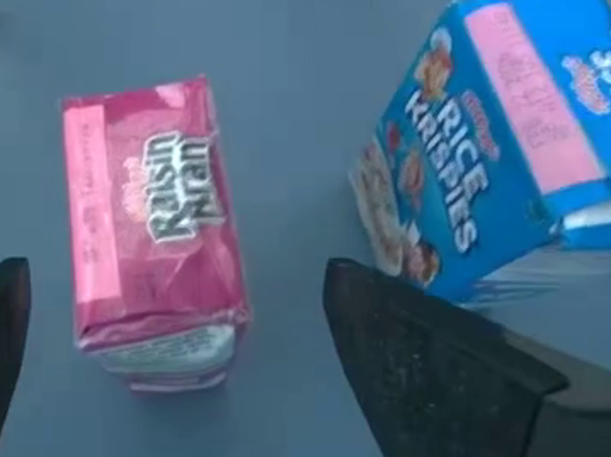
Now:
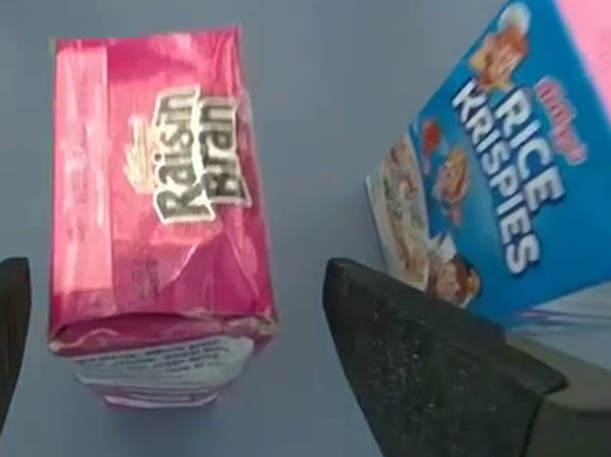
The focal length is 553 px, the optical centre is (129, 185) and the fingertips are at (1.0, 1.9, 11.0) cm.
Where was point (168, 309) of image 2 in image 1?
[165, 309]
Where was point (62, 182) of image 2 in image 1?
[76, 217]
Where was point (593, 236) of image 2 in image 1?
[510, 219]
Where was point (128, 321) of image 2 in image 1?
[135, 320]
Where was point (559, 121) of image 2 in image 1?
[480, 126]
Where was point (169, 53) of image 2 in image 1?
[152, 105]
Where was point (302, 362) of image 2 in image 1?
[290, 342]
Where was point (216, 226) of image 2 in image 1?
[198, 242]
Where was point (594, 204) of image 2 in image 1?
[508, 193]
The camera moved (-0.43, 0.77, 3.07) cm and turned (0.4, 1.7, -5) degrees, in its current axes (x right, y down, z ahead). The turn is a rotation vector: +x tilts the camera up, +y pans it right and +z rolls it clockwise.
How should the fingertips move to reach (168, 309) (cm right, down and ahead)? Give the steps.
Same point in image 1: (165, 309)
Lens distortion: small
Corrected for the turn = (165, 309) rotated by (-0.4, -1.7, 5) degrees = (138, 315)
Parallax in x = 138 - 168 = -30 px
Pixels from centre = 138 - 129 = 9 px
Depth = (focal length · move right - pixels from centre · move ahead) / parallax = (553 · (-0.43) - 9 · 3.07) / (-30) = (-237.79 - 27.63) / (-30) = -265.42 / (-30) = 8.8 cm
Right of the camera = (x - centre x) · depth / focal length = (168 - 129) · 8.8 / 553 = 0.6 cm
Down from the camera = (y - centre y) · depth / focal length = (309 - 185) · 8.8 / 553 = 2.0 cm
From the fingertips = (right, down, depth) - fingertips = (0.6, 2.0, 8.8) - (1.0, 1.9, 11.0) = (-0.4, 0.1, -2.2) cm
Between the fingers? yes
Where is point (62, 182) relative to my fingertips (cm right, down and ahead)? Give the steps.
Same point in image 1: (76, 217)
Lens distortion: small
Corrected for the turn = (76, 217) rotated by (-0.4, -1.7, 5) degrees = (57, 216)
Parallax in y = 216 - 182 = 34 px
Pixels from centre = 216 - 185 = 31 px
Depth = (focal length · move down - pixels from centre · move ahead) / parallax = (553 · 0.77 - 31 · 3.07) / 34 = (425.81 - 95.17) / 34 = 330.64 / 34 = 9.7 cm
Right of the camera = (x - centre x) · depth / focal length = (62 - 129) · 9.7 / 553 = -1.2 cm
Down from the camera = (y - centre y) · depth / focal length = (182 - 185) · 9.7 / 553 = -0.1 cm
From the fingertips = (right, down, depth) - fingertips = (-1.2, -0.1, 9.7) - (1.0, 1.9, 11.0) = (-2.2, -2.0, -1.3) cm
Between the fingers? no
